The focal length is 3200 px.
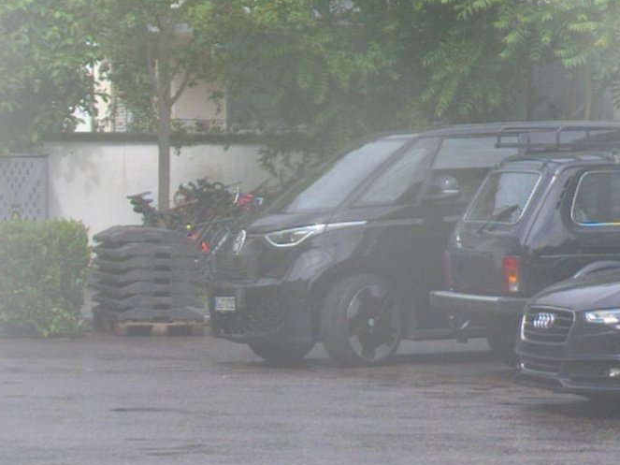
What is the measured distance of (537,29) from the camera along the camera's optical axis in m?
37.6

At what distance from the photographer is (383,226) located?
25.0 meters

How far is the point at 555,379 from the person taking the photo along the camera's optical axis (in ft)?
66.9

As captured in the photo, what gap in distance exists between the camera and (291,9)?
3706 cm

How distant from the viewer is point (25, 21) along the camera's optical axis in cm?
4060

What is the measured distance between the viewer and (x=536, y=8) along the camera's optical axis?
35.4m

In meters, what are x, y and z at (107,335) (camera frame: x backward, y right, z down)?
(-28.88, -1.81, 0.91)

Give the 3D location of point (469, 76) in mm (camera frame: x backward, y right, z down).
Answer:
(-37505, 1876, -1822)

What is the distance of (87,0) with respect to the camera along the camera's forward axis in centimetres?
4187

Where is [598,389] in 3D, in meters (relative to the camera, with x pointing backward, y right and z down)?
(-19.72, 1.78, 0.96)

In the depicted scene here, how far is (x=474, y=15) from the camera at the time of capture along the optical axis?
3813 centimetres

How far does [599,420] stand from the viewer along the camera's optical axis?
19506 millimetres
